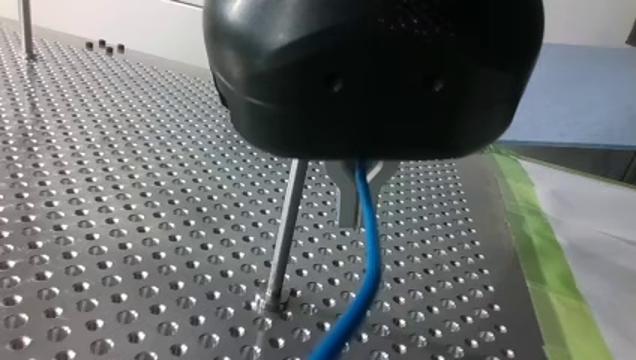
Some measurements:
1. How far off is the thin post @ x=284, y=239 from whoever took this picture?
8.9 in
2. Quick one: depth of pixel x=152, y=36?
44.0 in
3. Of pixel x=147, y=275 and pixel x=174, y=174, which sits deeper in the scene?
Pixel x=174, y=174
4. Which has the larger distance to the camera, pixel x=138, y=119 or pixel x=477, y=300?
Pixel x=138, y=119
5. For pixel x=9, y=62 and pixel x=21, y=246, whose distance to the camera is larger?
Pixel x=9, y=62
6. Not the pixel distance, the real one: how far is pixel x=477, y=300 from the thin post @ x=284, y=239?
5.4 in
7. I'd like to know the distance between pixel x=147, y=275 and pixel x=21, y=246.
2.7 in
